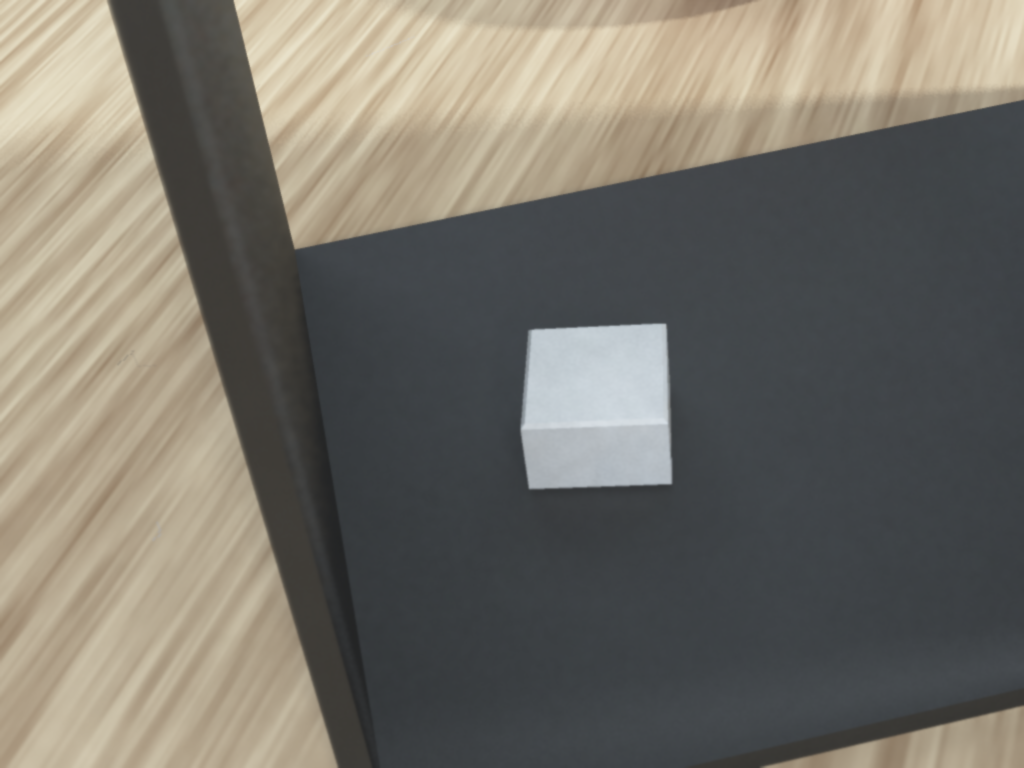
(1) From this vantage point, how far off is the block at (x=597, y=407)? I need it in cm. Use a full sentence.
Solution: From where the picture was taken, the block at (x=597, y=407) is about 31.7cm away.
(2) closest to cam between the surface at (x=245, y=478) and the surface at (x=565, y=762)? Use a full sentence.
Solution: Measured from the camera, the closer of the surface at (x=245, y=478) and the surface at (x=565, y=762) is the surface at (x=565, y=762).
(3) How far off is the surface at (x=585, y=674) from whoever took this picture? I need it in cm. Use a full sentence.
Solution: Judging by eye, the surface at (x=585, y=674) is 29.2cm from the camera.
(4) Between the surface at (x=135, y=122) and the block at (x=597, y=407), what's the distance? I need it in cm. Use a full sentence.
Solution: The actual distance between the surface at (x=135, y=122) and the block at (x=597, y=407) is close to 20.4cm.
